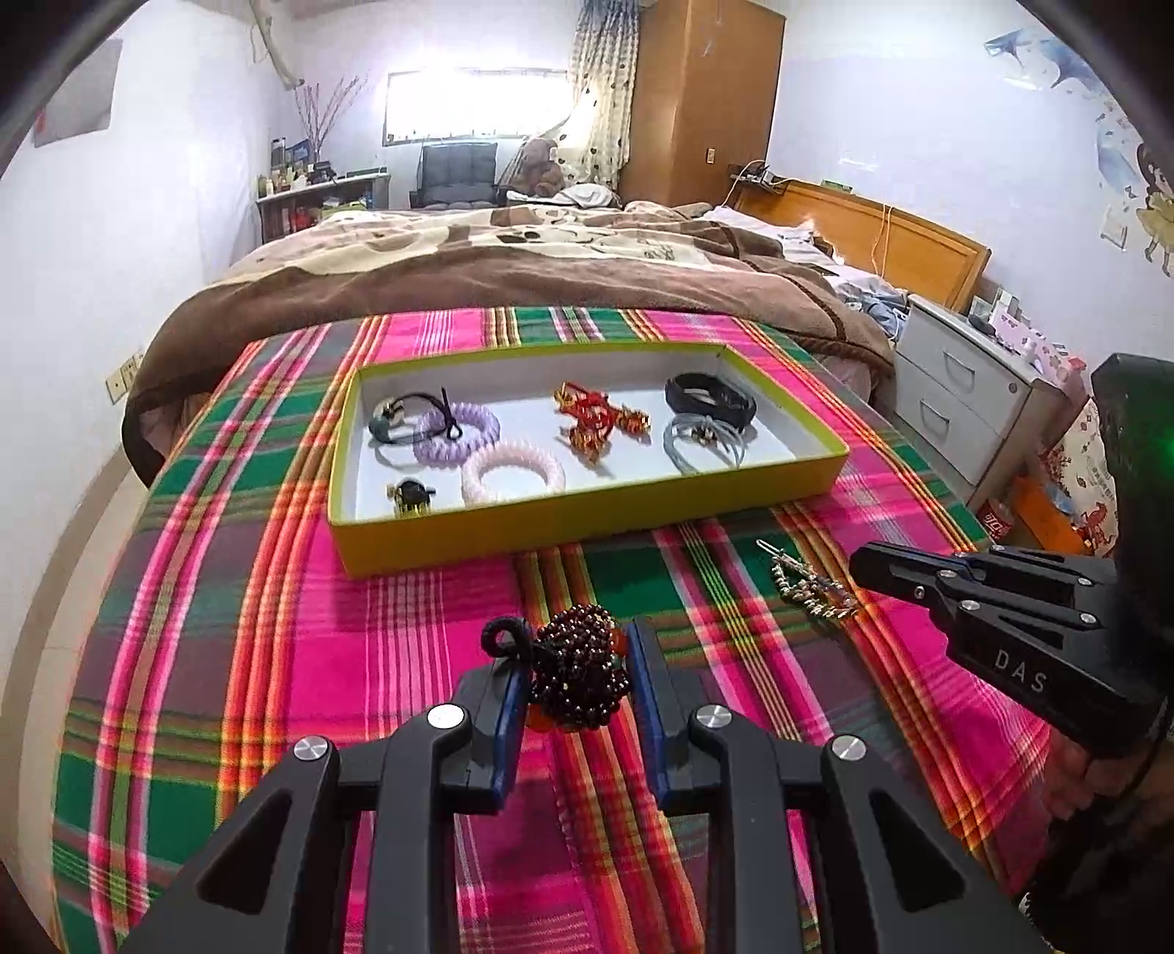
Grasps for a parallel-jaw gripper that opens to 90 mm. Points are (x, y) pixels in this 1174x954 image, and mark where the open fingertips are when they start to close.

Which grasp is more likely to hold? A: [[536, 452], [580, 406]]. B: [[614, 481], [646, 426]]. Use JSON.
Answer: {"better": "A", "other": "misses"}

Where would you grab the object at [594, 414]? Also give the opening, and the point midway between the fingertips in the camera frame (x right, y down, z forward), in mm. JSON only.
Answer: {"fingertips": [[542, 434], [630, 444]], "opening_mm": 51, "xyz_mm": [2, -43, 260]}

